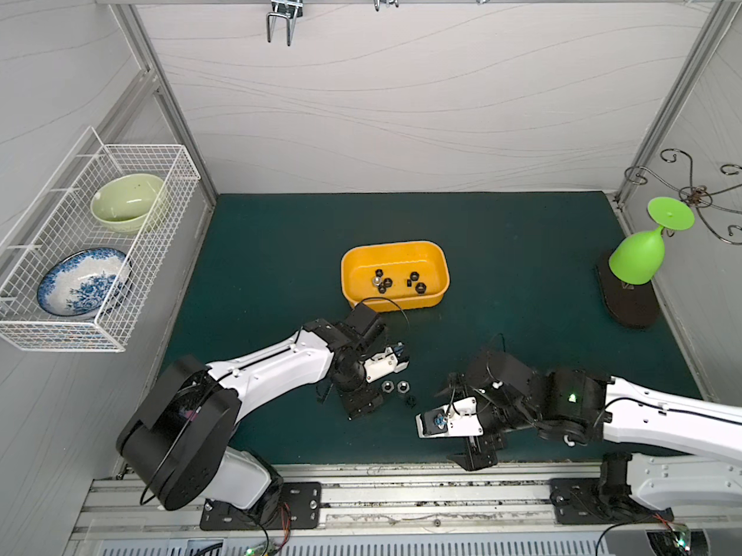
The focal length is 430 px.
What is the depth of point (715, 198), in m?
0.788
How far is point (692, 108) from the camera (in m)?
0.985
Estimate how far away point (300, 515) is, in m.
0.739
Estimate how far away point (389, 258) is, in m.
1.076
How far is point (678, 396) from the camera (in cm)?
50.2
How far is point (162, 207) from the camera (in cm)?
69.8
